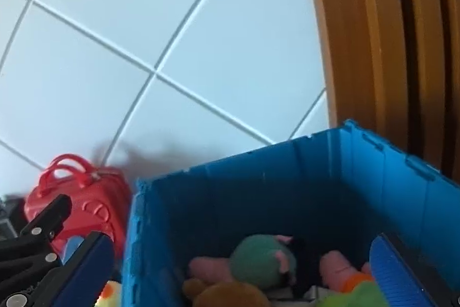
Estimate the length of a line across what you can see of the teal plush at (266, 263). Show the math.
Actual span ≈ 11.5 cm
Opposite edges: (228, 263), (296, 263)
Span in pixels = 296 − 228 = 68 px
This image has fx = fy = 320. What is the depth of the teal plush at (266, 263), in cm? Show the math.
Depth = focal length × actual span ÷ span in pixels = 320 × 11.5 ÷ 68 = 54.1 cm
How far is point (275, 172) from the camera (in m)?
0.575
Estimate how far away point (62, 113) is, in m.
0.779
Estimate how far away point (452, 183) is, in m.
0.326
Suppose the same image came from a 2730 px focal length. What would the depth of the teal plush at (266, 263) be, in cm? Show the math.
Depth = focal length × actual span ÷ span in pixels = 2730 × 11.5 ÷ 68 = 461.7 cm
